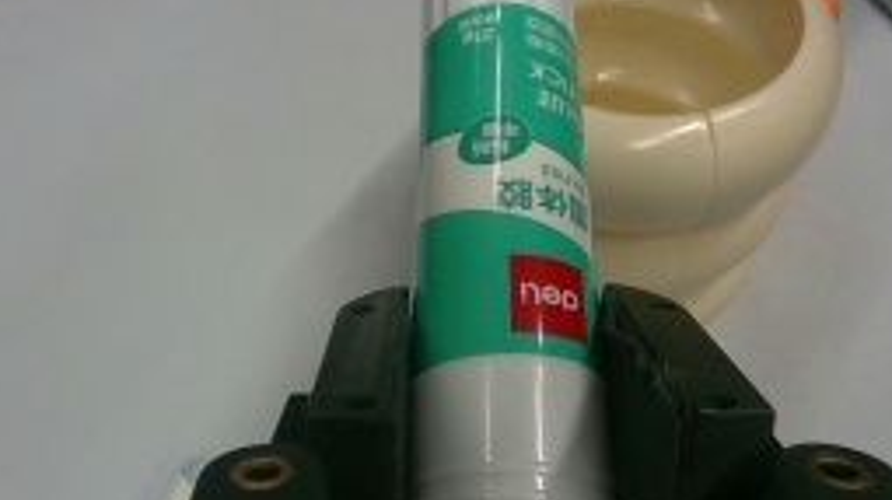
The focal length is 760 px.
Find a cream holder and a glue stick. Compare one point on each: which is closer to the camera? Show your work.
Cream holder: pixel (708, 40), depth ≈ 22.2 cm
Glue stick: pixel (512, 498), depth ≈ 8.7 cm
Depths: 8.7 < 22.2
Closer to the camera: glue stick
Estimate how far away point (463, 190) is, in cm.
10.4
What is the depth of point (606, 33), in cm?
23.7
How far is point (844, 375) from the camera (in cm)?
24.1
